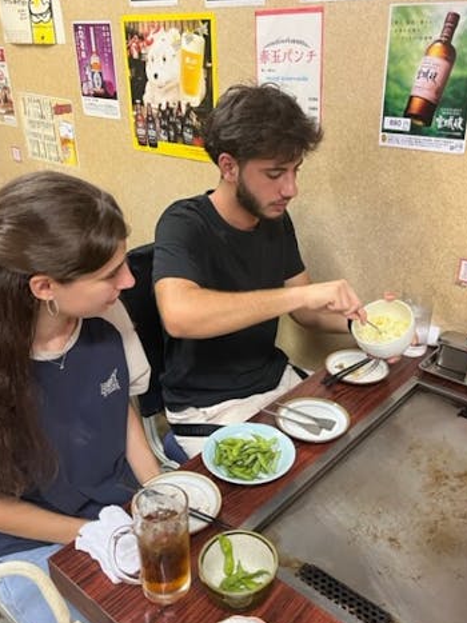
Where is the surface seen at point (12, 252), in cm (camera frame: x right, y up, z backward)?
(-36, 10, -96)

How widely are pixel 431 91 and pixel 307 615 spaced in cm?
112

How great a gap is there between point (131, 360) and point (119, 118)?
1201 millimetres

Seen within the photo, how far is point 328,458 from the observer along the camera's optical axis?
41.4 inches

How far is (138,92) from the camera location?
2.00 metres

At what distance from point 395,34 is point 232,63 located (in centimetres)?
51

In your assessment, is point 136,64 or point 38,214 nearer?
point 38,214

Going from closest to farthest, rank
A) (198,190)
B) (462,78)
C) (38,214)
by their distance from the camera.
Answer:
(38,214) < (462,78) < (198,190)

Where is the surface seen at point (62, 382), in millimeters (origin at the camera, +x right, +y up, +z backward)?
(-330, -136, -1120)

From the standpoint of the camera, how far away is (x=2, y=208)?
973 millimetres

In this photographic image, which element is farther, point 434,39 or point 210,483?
point 434,39

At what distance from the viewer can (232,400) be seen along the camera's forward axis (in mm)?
1527

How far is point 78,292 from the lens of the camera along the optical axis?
1.02 metres

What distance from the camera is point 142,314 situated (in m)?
1.53

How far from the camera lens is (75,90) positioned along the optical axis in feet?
7.54

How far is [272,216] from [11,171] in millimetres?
1968

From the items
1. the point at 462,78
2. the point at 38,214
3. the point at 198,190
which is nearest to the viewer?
the point at 38,214

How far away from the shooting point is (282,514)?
3.11 ft

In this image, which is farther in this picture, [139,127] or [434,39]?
[139,127]

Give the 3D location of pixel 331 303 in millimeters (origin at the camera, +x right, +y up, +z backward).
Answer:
(213, 17, -1272)

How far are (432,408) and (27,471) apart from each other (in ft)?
2.69

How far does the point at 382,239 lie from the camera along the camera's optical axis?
1.54m

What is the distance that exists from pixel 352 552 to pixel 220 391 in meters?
0.69
